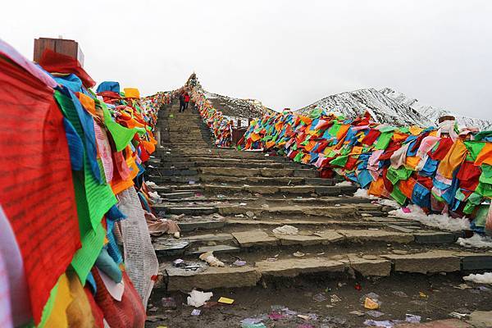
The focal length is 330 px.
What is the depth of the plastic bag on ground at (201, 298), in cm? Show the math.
Opposite edges: (187, 296), (212, 296)
Actual size ≈ 21.8 cm
Apparent size = 212 - 187 = 25 px
Distance = focal length * actual size / apparent size = 330 * 21.8 / 25 = 287.8 cm
